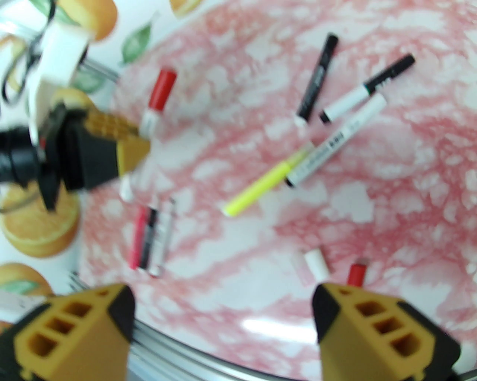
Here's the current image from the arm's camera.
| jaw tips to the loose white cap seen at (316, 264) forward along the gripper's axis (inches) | 3.8 |
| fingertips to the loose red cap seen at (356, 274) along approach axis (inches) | 2.7 |
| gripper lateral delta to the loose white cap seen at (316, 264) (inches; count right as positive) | 3.4 |
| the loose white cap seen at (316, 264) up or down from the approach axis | down |
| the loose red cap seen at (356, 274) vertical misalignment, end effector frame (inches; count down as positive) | 3.0 |
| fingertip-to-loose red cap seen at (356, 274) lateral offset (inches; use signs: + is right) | 4.6 |
